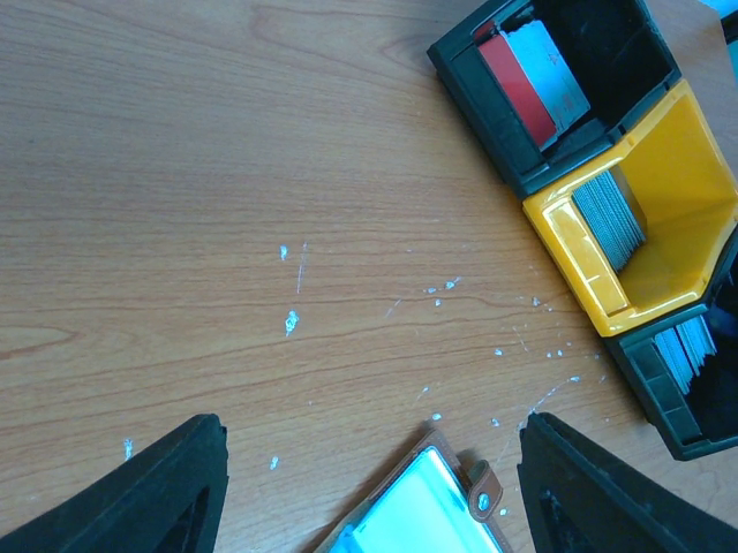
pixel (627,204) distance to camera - 0.394 m
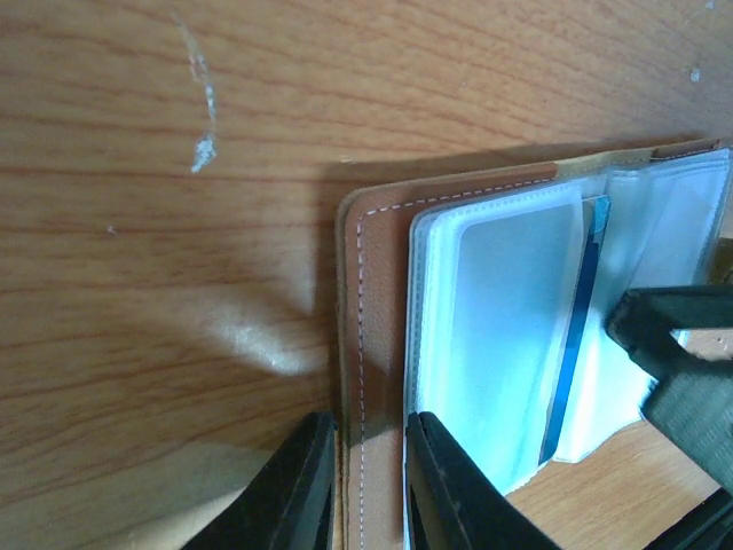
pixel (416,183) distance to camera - 0.086 m
